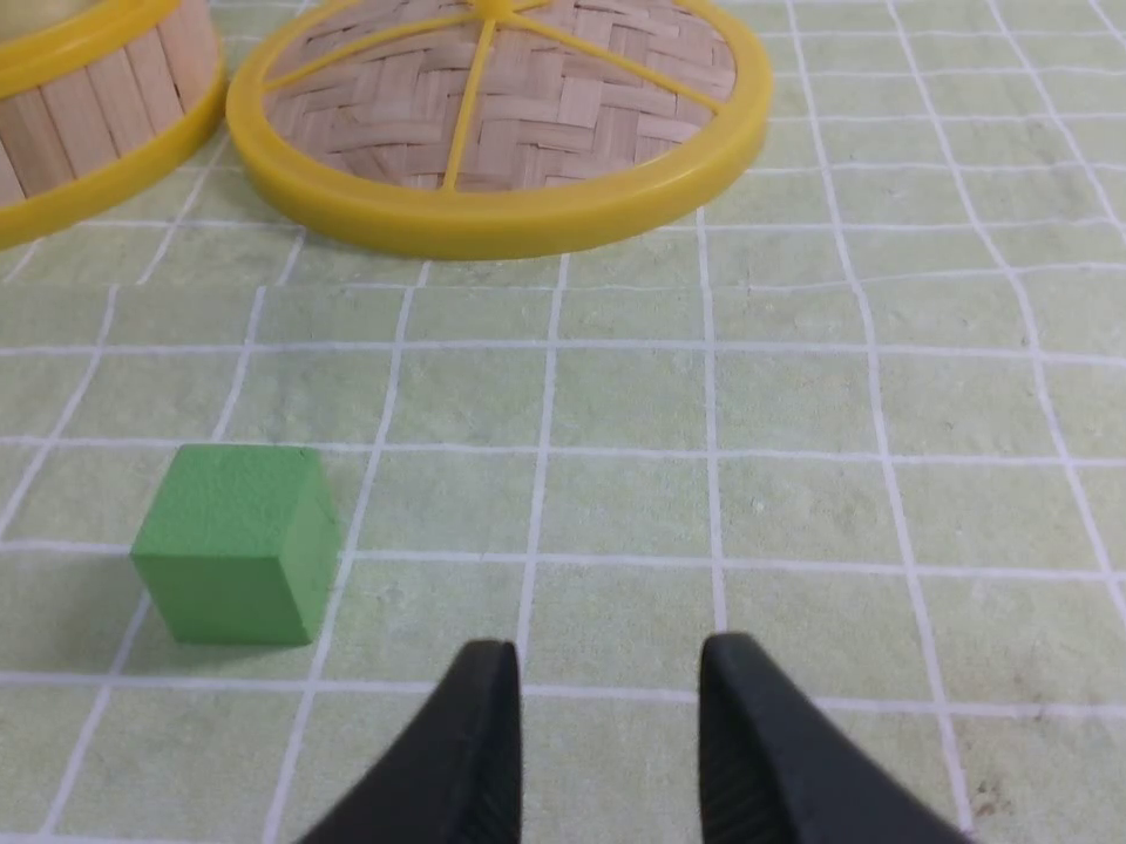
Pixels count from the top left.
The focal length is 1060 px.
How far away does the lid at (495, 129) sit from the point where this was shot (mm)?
387
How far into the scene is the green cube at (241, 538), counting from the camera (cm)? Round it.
24
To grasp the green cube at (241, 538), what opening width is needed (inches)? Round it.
2
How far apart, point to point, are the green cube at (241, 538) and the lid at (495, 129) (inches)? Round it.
8
